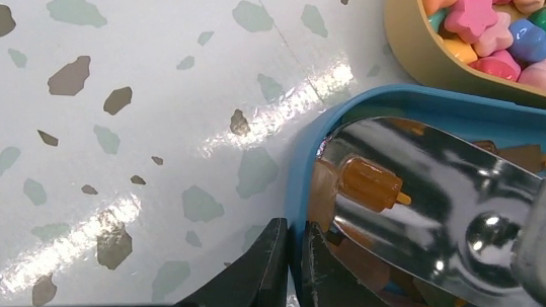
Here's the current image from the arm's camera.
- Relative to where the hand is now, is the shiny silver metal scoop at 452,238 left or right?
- Right
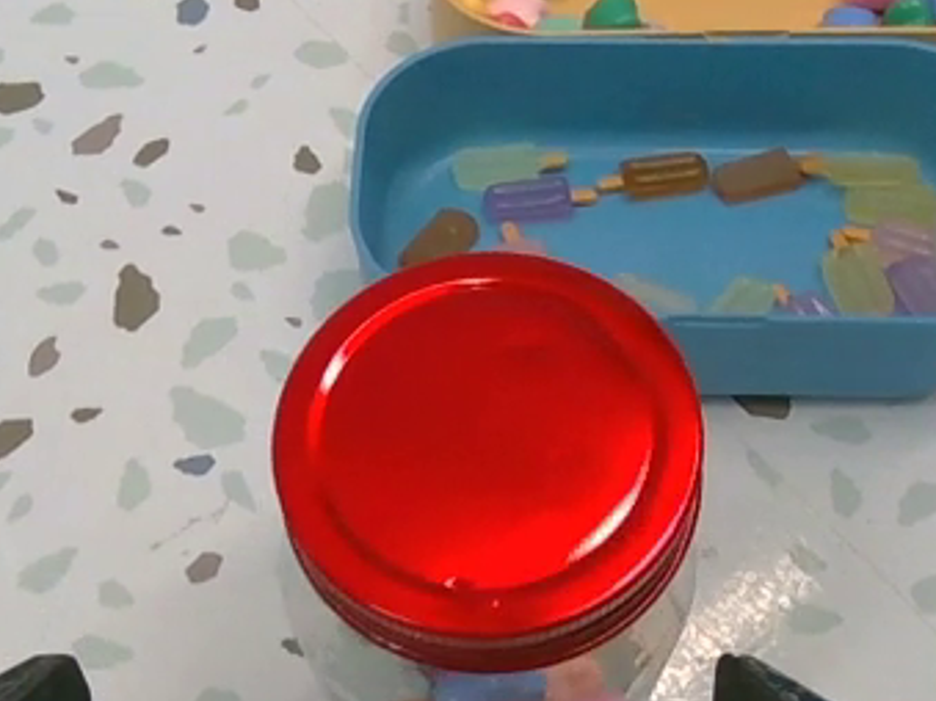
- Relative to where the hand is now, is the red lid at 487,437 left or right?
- Right
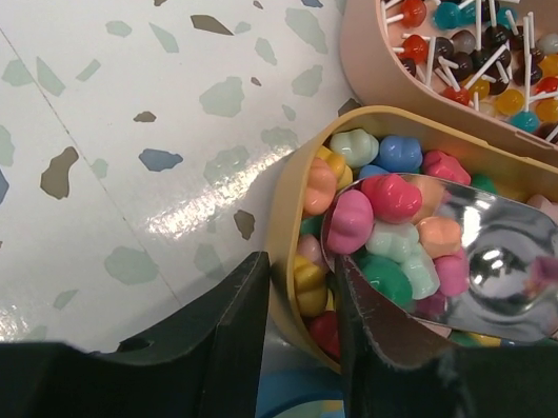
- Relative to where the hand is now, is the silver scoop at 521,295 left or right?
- Right
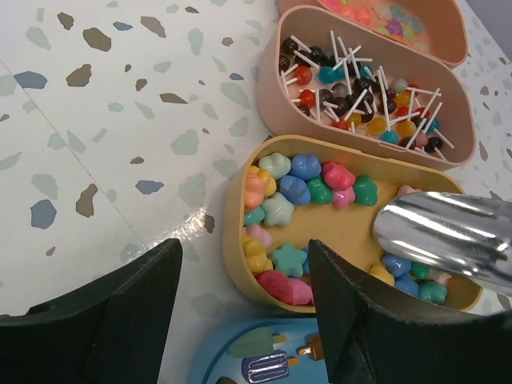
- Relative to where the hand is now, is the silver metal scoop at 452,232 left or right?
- Right
